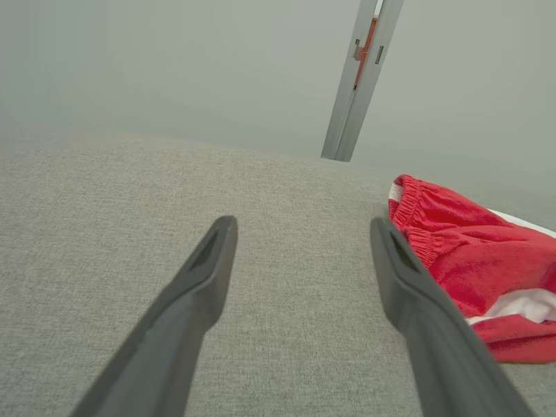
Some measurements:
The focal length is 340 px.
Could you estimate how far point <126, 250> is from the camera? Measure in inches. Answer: 9.9 in
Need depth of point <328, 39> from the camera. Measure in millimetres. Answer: 656 mm
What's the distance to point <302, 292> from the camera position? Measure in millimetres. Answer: 244 mm
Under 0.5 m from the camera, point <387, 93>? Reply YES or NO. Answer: NO
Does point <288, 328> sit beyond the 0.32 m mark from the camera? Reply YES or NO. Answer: NO
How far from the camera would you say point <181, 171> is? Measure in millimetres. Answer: 360 mm
